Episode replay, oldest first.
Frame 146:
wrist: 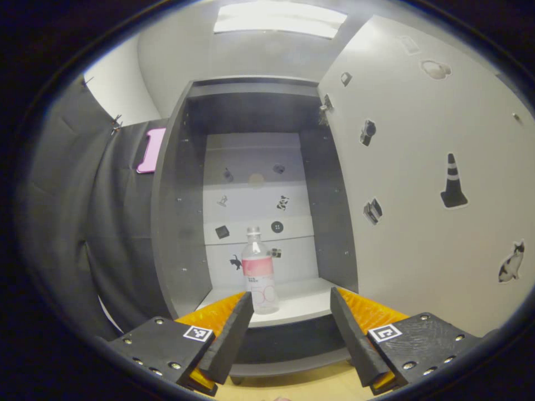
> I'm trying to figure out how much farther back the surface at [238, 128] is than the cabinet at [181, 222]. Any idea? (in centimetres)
From the camera, the surface at [238, 128] is more distant than the cabinet at [181, 222] by 25.8 cm.
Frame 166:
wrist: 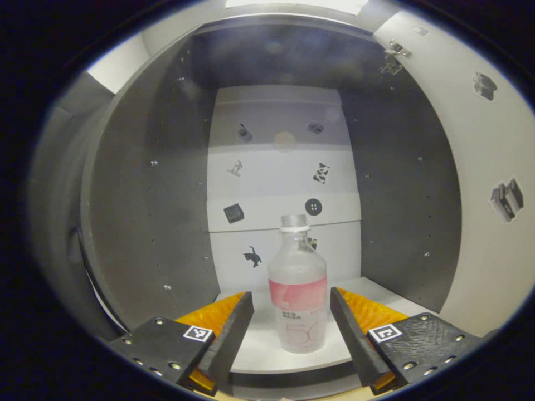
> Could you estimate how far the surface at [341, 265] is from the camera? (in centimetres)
The depth of the surface at [341, 265] is 38.3 cm.
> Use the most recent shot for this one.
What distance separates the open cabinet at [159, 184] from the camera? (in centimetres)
From the lens, the open cabinet at [159, 184] is about 19.6 cm away.
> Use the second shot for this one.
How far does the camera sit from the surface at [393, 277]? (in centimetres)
The camera's distance to the surface at [393, 277] comes out to 25.2 cm.
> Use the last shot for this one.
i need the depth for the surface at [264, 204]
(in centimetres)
As far as I can tell, the surface at [264, 204] is 39.9 cm from the camera.
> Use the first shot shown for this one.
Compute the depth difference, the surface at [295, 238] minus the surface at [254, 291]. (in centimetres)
The camera's distance to the surface at [295, 238] is greater than its distance to the surface at [254, 291] by 27.3 cm.
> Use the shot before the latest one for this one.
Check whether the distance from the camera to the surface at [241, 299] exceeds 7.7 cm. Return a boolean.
true
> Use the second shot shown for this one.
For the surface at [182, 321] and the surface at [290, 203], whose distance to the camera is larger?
Between the surface at [182, 321] and the surface at [290, 203], the more distant from the lens is the surface at [290, 203].
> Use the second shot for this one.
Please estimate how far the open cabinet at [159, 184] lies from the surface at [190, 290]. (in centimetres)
In the real scene, the open cabinet at [159, 184] and the surface at [190, 290] are separated by 18.4 cm, point to point.
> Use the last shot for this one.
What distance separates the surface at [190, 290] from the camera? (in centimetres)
The depth of the surface at [190, 290] is 22.9 cm.
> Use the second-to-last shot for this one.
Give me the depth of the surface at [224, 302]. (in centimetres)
The photo places the surface at [224, 302] at a depth of 12.1 cm.
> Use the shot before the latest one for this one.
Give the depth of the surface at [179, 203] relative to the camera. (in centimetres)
Looking through the camera, the surface at [179, 203] is about 36.3 cm away.
